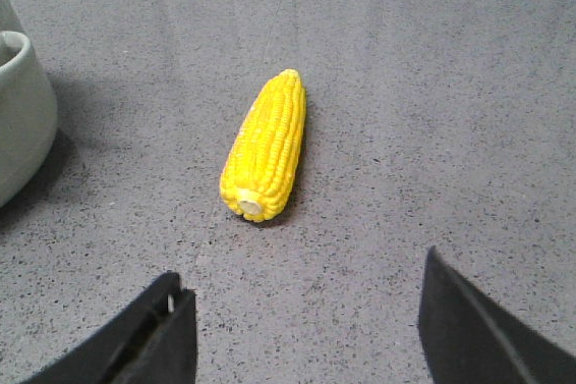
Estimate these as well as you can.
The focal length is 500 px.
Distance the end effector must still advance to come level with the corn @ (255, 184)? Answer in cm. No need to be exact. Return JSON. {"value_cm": 22}
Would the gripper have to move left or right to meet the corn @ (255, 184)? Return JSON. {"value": "left"}
